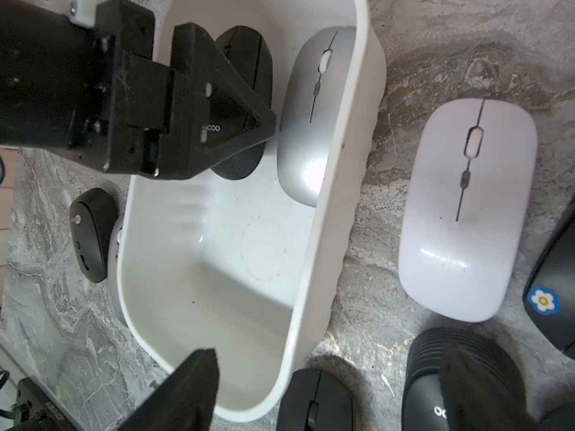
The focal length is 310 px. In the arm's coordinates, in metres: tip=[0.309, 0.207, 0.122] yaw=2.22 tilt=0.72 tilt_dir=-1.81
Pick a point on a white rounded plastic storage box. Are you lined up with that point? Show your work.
White rounded plastic storage box: at (241, 258)
Going straight down, the gripper lands at: (415, 293)
Offset right in the picture ≈ -0.147 m
Offset up in the picture ≈ 0.007 m
Picture right, in the arm's axes = (cos(yaw), sin(yaw)) = (cos(2.22), sin(2.22)) = (-0.605, 0.797)
Picture up, in the arm's axes = (-sin(yaw), cos(yaw)) = (-0.797, -0.605)
Move = offset right × picture right + offset up × picture up = -0.147 × (-0.605, 0.797) + 0.007 × (-0.797, -0.605) = (0.083, -0.121) m
New position = tip + move = (0.309, 0.207) + (0.083, -0.121) = (0.392, 0.086) m
Length of the move = √(0.083² + (-0.121)²) = 0.147 m
Lined up (within 0.02 m)? 0.147 ≥ 0.02, so no
